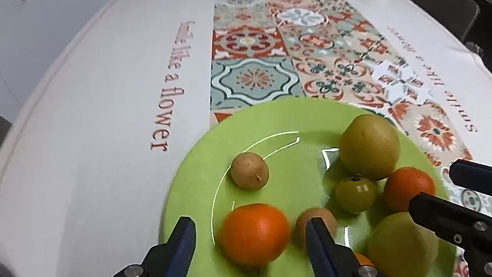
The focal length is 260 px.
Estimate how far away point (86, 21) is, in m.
1.030
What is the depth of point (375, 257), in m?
0.132
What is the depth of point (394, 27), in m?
0.401
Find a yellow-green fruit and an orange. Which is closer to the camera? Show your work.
Yellow-green fruit: pixel (370, 142), depth: about 16.3 cm
Orange: pixel (254, 232), depth: about 13.6 cm
Comparison: 13.6 < 16.3
Closer: orange
